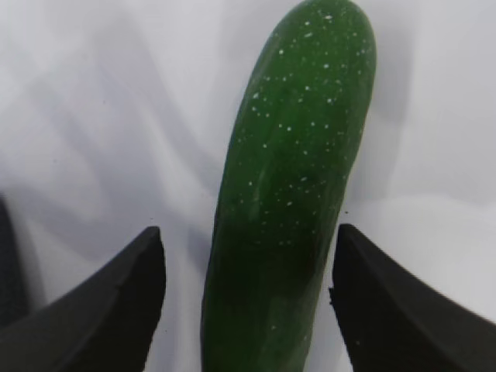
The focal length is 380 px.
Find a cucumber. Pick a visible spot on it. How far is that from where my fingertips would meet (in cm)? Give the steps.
Where the fingertips would meet: pixel (246, 251), depth ~ 12.1 cm
Cucumber: pixel (298, 127), depth ~ 12.3 cm
Ahead = object depth - fingertip depth = 12.3 - 12.1 = 0.2 cm
Right of the fingertips ~ 1.7 cm
Down from the fingertips ~ -4.0 cm
Distance = sqrt(ahead**2 + right**2 + down**2) = sqrt(0.2**2 + 1.7**2 + (-4.0)**2) = 4.4 cm
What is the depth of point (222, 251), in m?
0.136
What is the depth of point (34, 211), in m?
0.222
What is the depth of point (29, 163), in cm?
22.2
